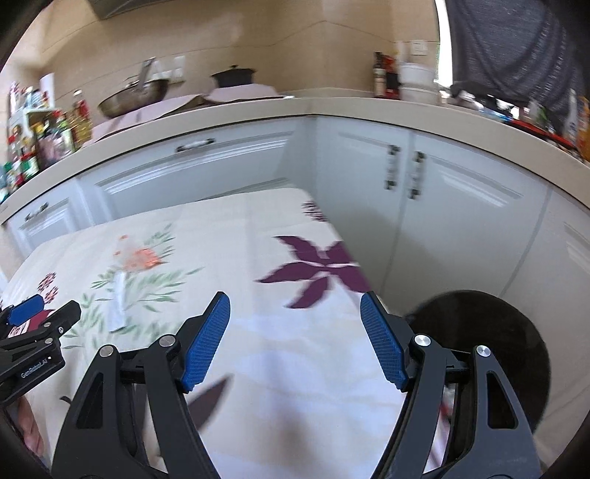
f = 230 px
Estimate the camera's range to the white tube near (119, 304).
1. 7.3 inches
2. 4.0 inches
1
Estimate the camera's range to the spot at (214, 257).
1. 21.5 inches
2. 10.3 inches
2
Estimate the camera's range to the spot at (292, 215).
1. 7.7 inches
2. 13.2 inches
2
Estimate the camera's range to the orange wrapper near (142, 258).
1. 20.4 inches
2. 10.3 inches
2
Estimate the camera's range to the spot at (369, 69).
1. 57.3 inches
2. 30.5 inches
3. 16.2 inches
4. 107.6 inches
2
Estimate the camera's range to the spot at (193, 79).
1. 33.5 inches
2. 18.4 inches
1
